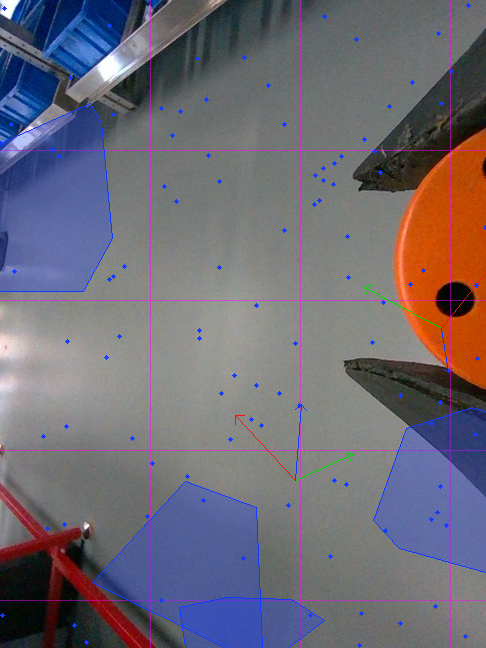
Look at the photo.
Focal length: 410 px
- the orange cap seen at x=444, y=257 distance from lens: 6.6 cm
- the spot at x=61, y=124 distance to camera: 204.4 cm
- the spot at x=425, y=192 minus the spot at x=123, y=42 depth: -142.0 cm
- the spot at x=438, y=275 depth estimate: 6.5 cm
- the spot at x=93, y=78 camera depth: 169.6 cm
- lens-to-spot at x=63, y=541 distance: 187.3 cm
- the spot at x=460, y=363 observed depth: 7.0 cm
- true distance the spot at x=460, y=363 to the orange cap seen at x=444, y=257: 1.9 cm
